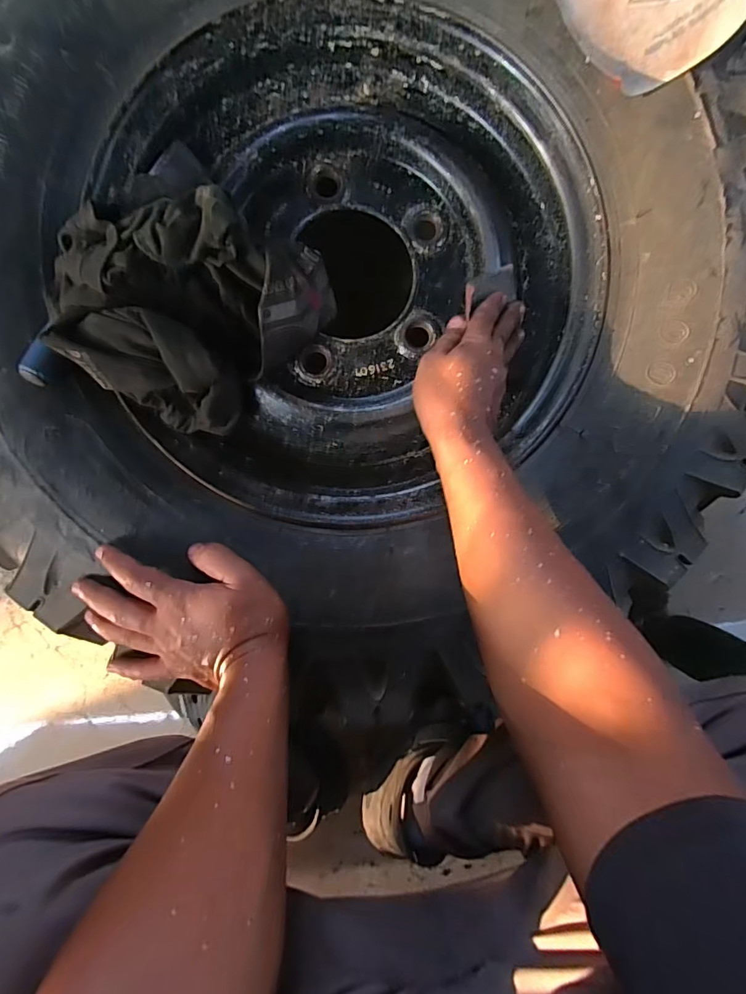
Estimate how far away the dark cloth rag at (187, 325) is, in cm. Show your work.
Opposite edges: (69, 219), (284, 365)
Actual size: about 20.0 cm
Apparent size = sqrt((284 - 69)^2 + (365 - 219)^2) = 260 px
Focal length: about 480 px
Depth = focal length * actual size / apparent size = 480 * 20.0 / 260 = 36.9 cm
